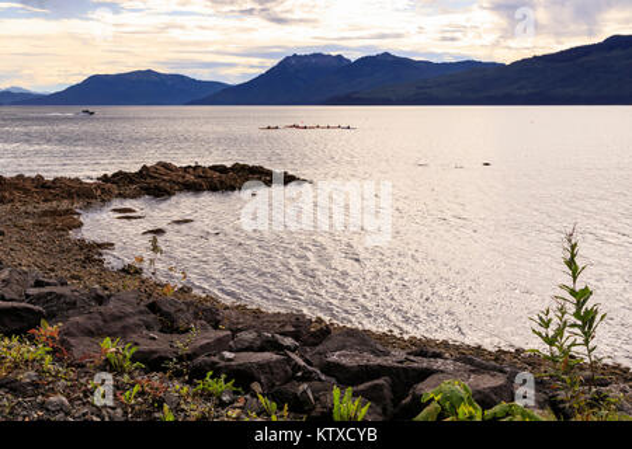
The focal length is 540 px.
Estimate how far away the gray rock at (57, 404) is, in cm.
766.4
